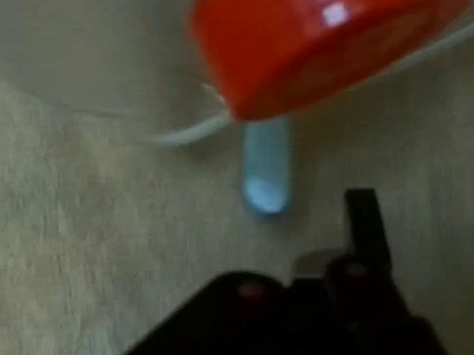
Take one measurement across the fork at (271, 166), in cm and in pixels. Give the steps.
Real span ≈ 1.5 cm
Endpoints: (243, 166), (291, 167)
Apparent span = √((291 − 243)² + (167 − 166)²) = 48 px
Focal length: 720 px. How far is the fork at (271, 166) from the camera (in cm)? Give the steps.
Depth = focal length × real span ÷ apparent span = 720 × 1.5 ÷ 48 = 22.5 cm
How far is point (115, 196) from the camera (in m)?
0.23
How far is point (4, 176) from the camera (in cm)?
23.7
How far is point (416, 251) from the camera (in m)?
0.22
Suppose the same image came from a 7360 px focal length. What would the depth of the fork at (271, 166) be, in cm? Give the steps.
Depth = focal length × real span ÷ apparent span = 7360 × 1.5 ÷ 48 = 230.0 cm
